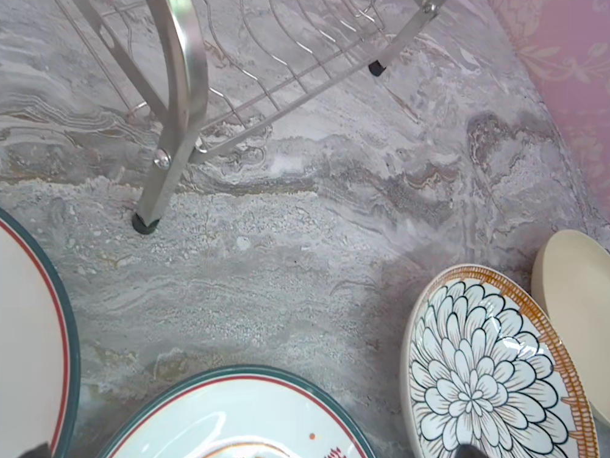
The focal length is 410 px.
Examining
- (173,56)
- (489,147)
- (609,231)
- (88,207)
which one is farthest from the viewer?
(609,231)

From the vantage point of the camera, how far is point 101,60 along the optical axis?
11.01 inches

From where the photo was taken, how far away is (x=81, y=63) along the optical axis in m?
0.270

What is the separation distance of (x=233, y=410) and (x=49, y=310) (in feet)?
0.372

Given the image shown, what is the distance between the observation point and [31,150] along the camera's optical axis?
9.10 inches

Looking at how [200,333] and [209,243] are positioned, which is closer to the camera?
[200,333]

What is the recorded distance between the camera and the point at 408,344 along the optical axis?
294 mm

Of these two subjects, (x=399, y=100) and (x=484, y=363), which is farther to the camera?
(x=399, y=100)

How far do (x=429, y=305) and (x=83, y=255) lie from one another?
0.844ft

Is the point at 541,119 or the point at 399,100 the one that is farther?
the point at 541,119

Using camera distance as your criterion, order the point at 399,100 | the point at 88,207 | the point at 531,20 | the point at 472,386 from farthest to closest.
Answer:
the point at 531,20 → the point at 399,100 → the point at 472,386 → the point at 88,207

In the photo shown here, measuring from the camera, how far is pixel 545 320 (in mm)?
393

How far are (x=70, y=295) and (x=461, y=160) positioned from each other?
423 mm

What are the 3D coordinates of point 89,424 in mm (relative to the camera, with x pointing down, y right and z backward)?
(97, -115, -202)

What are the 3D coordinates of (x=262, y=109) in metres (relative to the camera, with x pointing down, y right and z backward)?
(-0.095, -0.039, -0.351)

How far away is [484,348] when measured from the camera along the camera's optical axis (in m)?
0.383

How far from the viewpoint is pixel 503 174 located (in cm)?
52.8

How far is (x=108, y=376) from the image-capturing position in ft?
0.703

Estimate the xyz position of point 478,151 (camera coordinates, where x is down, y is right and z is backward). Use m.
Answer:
(-0.085, 0.199, -0.516)

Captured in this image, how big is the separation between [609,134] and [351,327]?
57.7 cm

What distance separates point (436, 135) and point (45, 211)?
40.1 centimetres

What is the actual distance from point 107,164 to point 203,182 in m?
0.067

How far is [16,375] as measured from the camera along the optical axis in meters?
0.183
